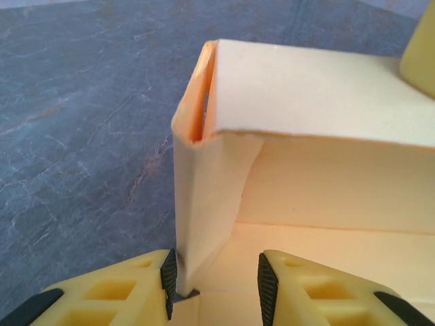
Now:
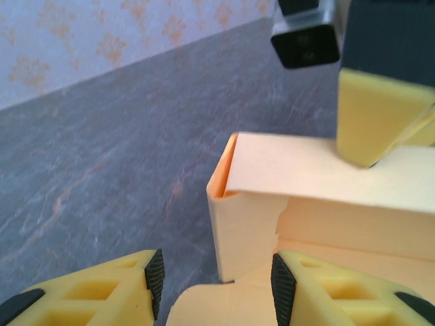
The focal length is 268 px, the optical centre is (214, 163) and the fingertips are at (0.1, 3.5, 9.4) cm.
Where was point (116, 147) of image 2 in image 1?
[79, 92]
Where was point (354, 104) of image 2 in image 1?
out of view
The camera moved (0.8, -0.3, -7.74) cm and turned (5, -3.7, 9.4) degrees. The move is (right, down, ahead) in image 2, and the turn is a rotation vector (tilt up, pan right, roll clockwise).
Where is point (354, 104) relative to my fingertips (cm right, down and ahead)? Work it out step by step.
Same point in image 1: out of view, so can't triangulate
Depth ≈ 10.8 cm
Right of the camera = (x - centre x) · depth / focal length = (354 - 214) · 10.8 / 268 = 5.6 cm
Down from the camera = (y - centre y) · depth / focal length = (104 - 163) · 10.8 / 268 = -2.4 cm
Offset = (right, down, depth) - fingertips = (5.6, -2.4, 10.8) - (0.1, 3.5, 9.4) = (5.5, -5.9, 1.4) cm
Would closing now pinch that exact spot? no
